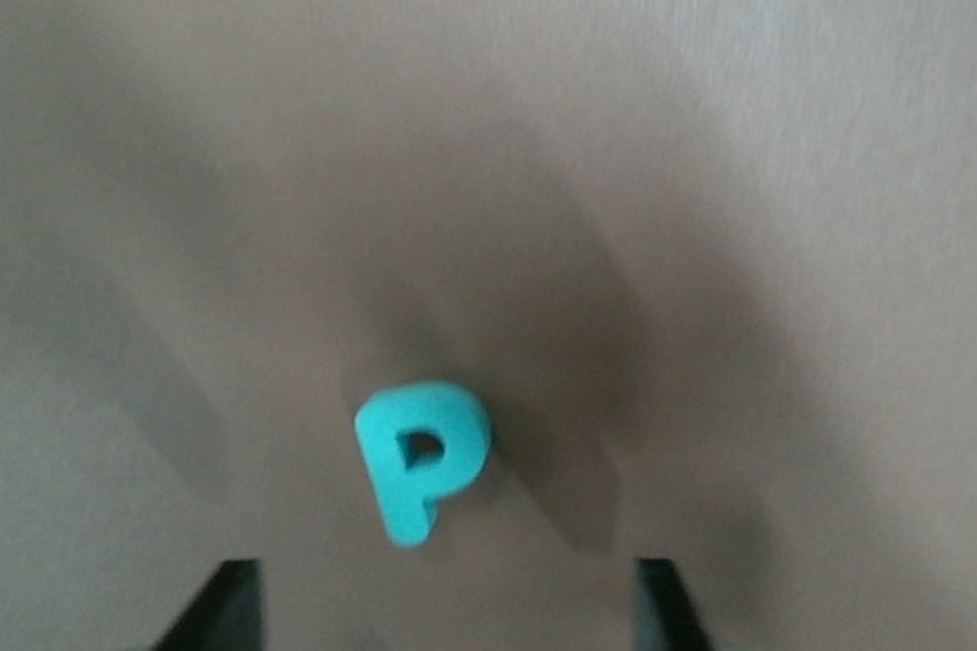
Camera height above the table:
14.9 cm
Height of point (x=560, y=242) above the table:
0.0 cm
